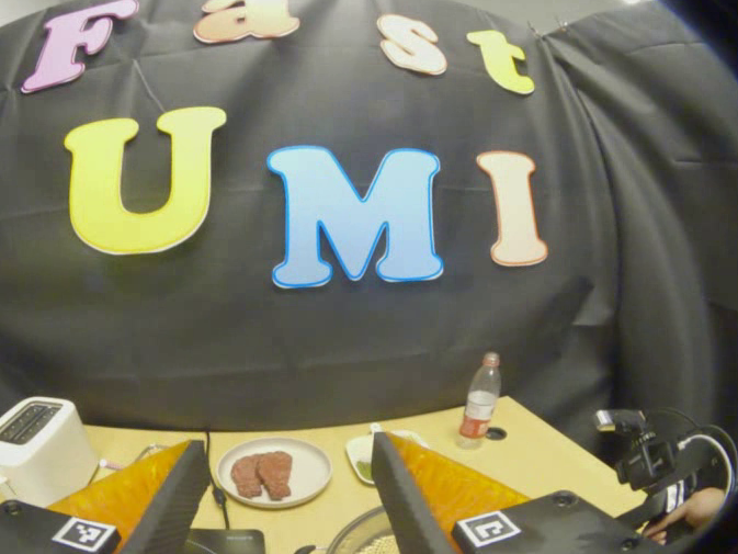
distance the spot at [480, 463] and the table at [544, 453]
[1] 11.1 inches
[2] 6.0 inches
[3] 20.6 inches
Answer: [2]
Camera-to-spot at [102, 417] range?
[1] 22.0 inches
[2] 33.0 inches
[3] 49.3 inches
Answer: [1]
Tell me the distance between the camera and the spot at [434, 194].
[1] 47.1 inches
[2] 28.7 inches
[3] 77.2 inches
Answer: [2]
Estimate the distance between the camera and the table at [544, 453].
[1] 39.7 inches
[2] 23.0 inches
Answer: [2]
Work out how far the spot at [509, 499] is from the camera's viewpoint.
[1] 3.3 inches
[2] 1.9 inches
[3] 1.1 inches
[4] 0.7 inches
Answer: [1]
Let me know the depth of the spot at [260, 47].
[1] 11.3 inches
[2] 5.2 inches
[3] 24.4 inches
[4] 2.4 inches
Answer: [3]
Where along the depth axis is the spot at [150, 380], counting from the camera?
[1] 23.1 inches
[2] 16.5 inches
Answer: [1]
